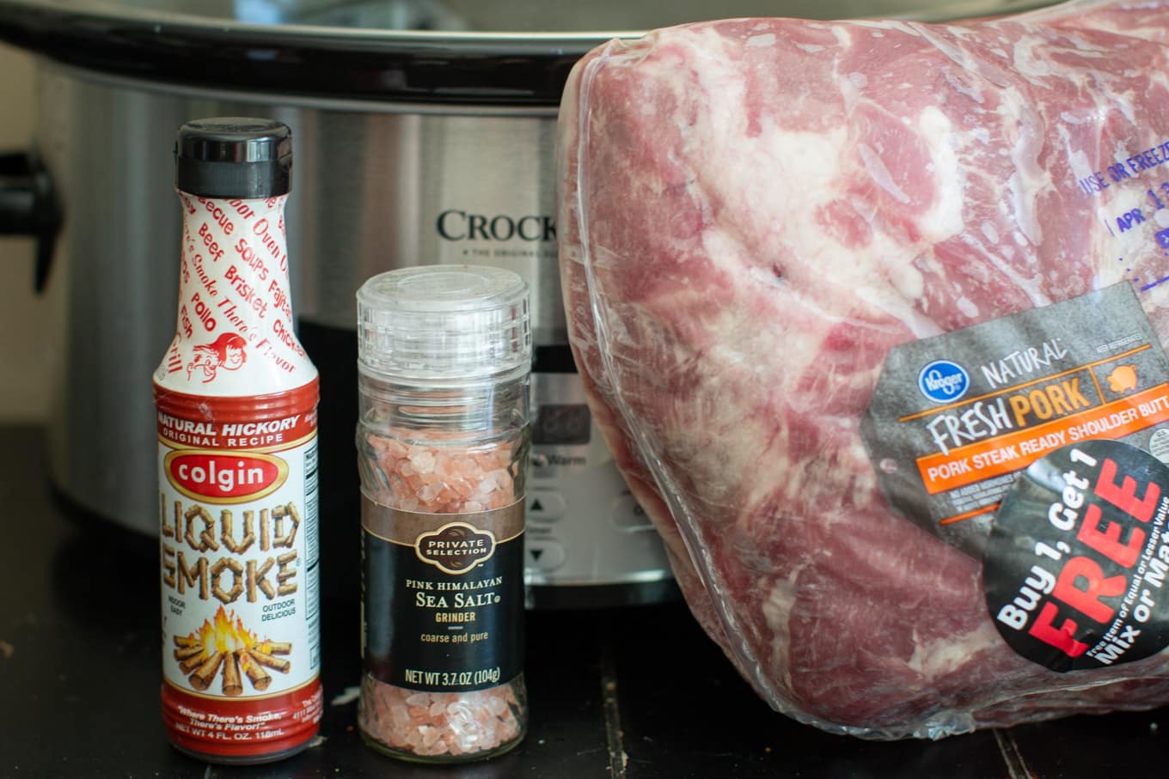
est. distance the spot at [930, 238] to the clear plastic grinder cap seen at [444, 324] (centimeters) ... 13.5
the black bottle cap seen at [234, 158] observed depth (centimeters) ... 52.8
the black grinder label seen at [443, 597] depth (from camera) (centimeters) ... 56.2
